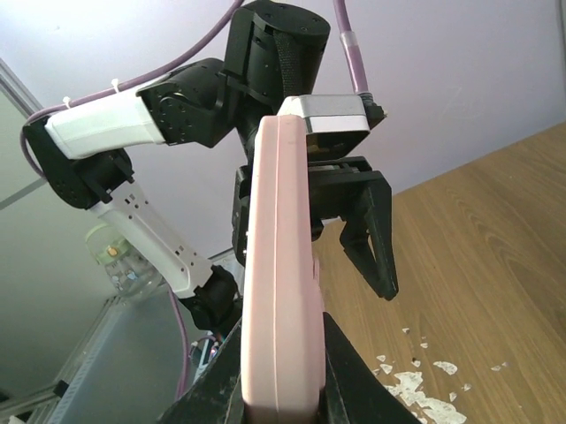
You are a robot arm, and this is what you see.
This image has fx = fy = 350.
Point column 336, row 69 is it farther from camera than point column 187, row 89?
yes

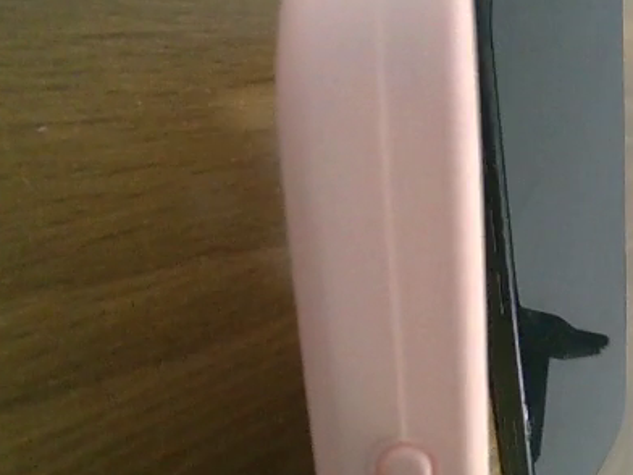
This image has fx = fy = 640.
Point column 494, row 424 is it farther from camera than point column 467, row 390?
yes

